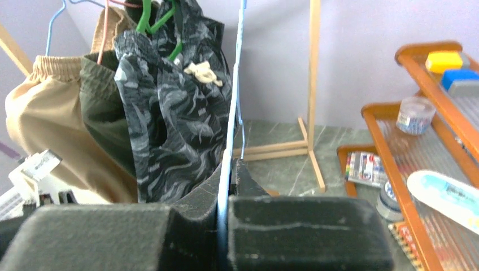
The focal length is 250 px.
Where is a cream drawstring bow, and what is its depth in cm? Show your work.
Position in the image: (200, 70)
Edge pixels: (190, 63), (222, 82)
Size in pixels = sqrt((222 - 190)^2 + (82 - 63)^2) = 37 px
Actual size: about 7.6 cm
Distance from the camera = focal length * actual size / size in pixels = 250 * 7.6 / 37 = 51.4 cm
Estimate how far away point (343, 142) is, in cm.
71.5
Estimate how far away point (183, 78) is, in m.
0.407
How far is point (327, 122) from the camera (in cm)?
77.3
